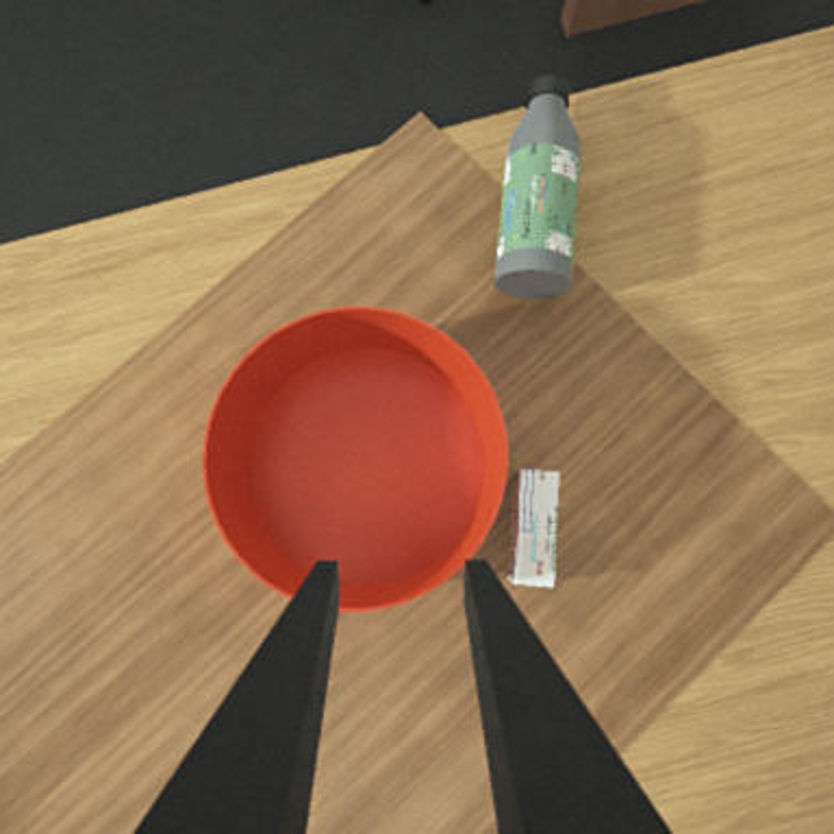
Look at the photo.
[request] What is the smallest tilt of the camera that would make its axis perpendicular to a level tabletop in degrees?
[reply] Approx. 10°
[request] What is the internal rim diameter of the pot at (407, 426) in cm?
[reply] Approx. 17.1 cm
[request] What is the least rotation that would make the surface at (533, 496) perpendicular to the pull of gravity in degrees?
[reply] Approx. 0°
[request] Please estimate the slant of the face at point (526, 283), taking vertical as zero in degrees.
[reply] Approx. 0°
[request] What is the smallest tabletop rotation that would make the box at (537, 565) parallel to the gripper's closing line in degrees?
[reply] Approx. 85°
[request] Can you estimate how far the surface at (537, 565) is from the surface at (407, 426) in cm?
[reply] Approx. 12.5 cm
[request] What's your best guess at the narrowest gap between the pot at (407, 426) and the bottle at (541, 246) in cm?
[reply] Approx. 6.4 cm
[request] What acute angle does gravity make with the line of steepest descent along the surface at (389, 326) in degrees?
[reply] Approx. 3°
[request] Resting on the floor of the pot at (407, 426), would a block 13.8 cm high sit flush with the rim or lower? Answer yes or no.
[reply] No
